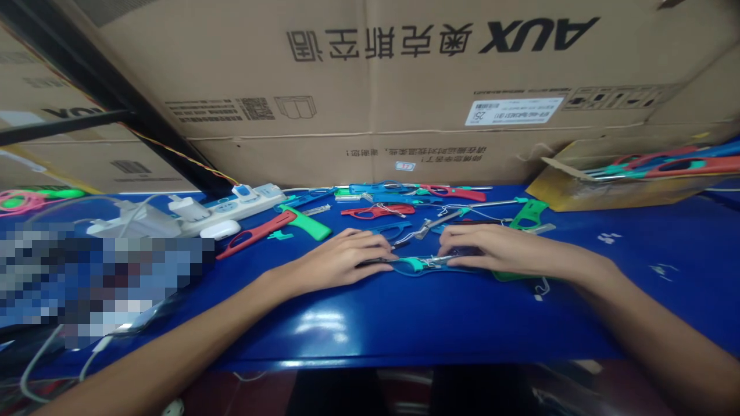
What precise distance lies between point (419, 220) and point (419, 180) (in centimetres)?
15.2

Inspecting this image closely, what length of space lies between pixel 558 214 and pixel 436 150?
1.014ft

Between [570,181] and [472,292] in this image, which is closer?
[472,292]

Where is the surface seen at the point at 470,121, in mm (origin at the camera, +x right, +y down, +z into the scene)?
(177, -203, 325)

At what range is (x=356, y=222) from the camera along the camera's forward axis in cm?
36.9

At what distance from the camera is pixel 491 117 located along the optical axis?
31.9cm

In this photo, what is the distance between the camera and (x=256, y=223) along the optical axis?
0.394 metres

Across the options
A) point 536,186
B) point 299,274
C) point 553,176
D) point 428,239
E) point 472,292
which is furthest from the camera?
point 536,186

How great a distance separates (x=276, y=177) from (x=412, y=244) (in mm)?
361

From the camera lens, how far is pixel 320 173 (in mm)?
439

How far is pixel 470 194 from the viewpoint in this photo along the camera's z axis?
42.2cm

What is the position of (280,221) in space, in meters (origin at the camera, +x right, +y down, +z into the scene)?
(-0.172, 0.034, 0.365)

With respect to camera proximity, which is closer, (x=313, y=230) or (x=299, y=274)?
(x=299, y=274)

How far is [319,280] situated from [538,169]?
1.799 feet

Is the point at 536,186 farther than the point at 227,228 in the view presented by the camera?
Yes

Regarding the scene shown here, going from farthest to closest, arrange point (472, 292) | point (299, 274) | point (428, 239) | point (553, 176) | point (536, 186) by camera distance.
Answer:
1. point (536, 186)
2. point (553, 176)
3. point (428, 239)
4. point (472, 292)
5. point (299, 274)

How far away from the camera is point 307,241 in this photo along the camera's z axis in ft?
1.096

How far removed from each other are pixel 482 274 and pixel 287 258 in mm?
306

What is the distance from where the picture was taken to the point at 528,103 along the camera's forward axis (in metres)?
0.299

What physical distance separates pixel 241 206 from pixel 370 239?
297 mm

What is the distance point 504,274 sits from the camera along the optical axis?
0.865 feet

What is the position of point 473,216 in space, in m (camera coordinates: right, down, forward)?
(0.206, 0.022, 0.366)

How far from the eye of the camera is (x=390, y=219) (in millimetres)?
370
